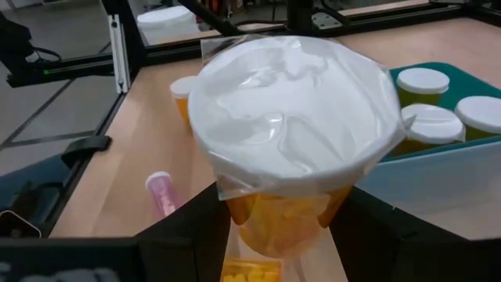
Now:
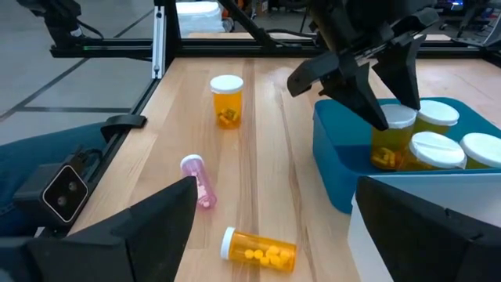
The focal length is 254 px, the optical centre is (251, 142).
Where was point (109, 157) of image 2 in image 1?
[70, 188]
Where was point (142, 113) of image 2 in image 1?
[106, 133]
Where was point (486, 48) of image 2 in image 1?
[468, 5]
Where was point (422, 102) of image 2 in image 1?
[404, 72]
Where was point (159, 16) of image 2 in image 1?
[114, 25]
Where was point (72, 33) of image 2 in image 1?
[27, 59]
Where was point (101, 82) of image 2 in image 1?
[86, 105]
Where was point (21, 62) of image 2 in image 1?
[3, 97]
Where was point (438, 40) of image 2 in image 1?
[418, 4]
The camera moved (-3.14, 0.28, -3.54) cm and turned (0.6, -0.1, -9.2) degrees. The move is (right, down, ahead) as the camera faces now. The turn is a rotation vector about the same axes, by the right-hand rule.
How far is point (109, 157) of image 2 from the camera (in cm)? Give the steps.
Same point in image 1: (70, 188)
Lens distortion: small
Corrected for the turn = (70, 188) rotated by (-0.6, 0.1, 9.2) degrees = (65, 161)
Disparity in x = 65 − 109 = -44 px
Pixels from centre = 65 − 251 = -186 px
Depth = (focal length × move right − pixels from centre × move ahead) / disparity = (254 × (-3.14) − (-186) × (-3.54)) / (-44) = (-797.56 − 658.44) / (-44) = -1456 / (-44) = 33.1 cm
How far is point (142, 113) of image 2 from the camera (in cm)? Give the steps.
Same point in image 1: (106, 133)
Lens distortion: small
Corrected for the turn = (106, 133) rotated by (-0.6, 0.1, 9.2) degrees = (110, 113)
Disparity in x = 110 − 142 = -32 px
Pixels from centre = 110 − 251 = -141 px
Depth = (focal length × move right − pixels from centre × move ahead) / disparity = (254 × (-3.14) − (-141) × (-3.54)) / (-32) = (-797.56 − 499.14) / (-32) = -1296.7 / (-32) = 40.5 cm
